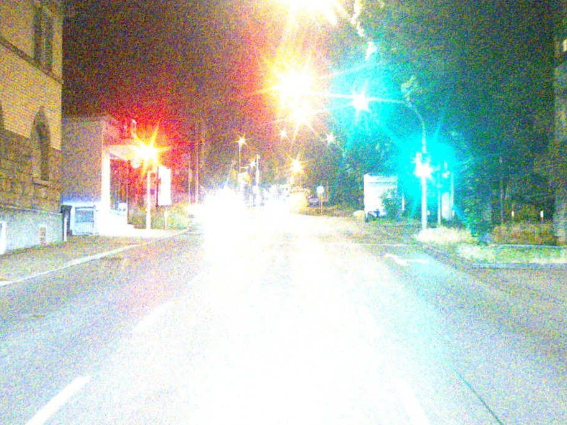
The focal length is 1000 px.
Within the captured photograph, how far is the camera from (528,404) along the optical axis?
7.81 m

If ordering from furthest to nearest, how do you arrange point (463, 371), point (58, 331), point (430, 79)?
point (430, 79) → point (58, 331) → point (463, 371)

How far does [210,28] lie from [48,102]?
2333cm

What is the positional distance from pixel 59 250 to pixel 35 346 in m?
17.1

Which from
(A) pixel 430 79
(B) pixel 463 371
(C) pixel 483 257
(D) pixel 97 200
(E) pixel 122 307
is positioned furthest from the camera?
(D) pixel 97 200

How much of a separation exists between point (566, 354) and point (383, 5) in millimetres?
18045

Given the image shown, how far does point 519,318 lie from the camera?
13.5 m

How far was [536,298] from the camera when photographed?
16165mm

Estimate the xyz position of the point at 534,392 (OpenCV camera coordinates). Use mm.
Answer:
(2036, 1392, 8215)

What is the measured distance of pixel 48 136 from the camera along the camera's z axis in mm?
28474

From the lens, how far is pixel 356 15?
28298 millimetres

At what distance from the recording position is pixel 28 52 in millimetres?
26250

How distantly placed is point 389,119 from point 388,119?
35 centimetres

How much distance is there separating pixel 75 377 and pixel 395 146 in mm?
48990

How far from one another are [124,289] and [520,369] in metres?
8.84

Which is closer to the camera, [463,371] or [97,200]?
[463,371]

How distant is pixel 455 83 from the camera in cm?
2847

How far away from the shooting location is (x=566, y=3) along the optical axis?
27858 mm

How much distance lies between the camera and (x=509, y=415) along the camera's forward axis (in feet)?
24.3

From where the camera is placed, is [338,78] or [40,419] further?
[338,78]

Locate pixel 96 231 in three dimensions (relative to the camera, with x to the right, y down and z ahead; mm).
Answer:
(-6610, 636, 35473)

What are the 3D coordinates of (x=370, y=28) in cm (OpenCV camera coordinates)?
(243, -491, 2821)

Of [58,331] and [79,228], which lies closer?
[58,331]
